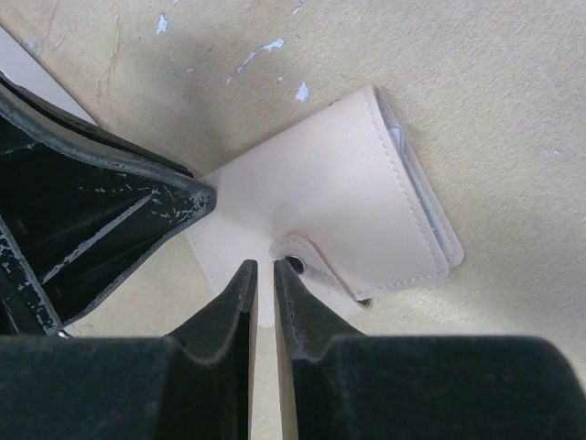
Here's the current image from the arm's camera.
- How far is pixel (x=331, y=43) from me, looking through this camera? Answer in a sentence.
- I'd estimate 152 millimetres.
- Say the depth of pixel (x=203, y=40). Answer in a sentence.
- It's about 168 millimetres away.
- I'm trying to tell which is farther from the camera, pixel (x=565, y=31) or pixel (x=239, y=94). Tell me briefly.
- Looks like pixel (x=239, y=94).
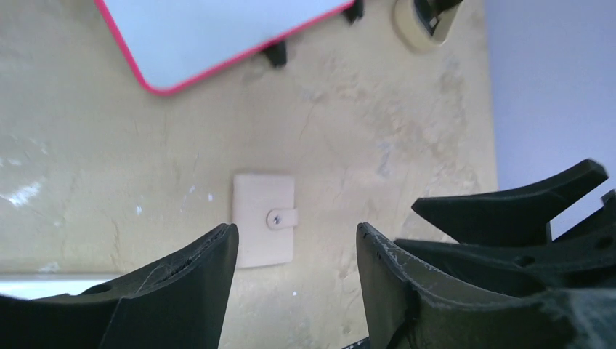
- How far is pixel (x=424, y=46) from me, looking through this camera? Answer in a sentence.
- I'd estimate 537 millimetres.
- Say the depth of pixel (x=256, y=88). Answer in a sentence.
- It's about 380 millimetres away.
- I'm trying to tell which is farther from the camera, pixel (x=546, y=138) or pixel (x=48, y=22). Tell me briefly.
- Looks like pixel (x=546, y=138).
